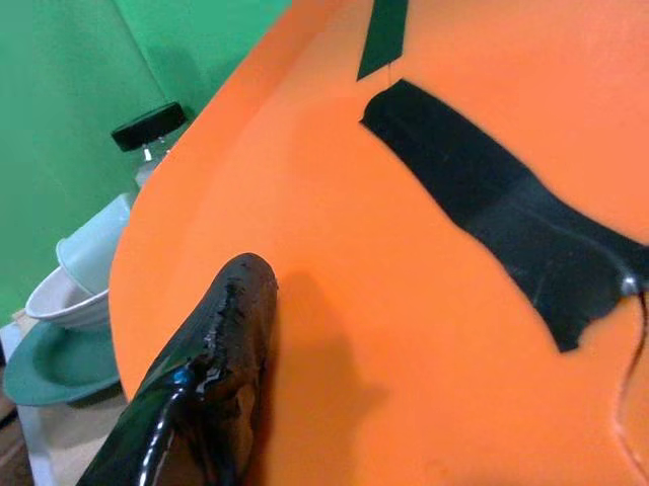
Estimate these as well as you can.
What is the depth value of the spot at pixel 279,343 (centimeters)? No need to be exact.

9 cm or so.

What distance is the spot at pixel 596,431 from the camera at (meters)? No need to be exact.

0.06 m or so.

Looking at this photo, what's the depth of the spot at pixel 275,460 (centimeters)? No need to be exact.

Its depth is about 7 cm.

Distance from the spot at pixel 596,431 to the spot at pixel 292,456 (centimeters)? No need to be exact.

About 5 cm.

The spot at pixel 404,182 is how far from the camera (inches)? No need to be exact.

4 in, roughly.

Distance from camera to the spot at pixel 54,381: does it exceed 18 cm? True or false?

true

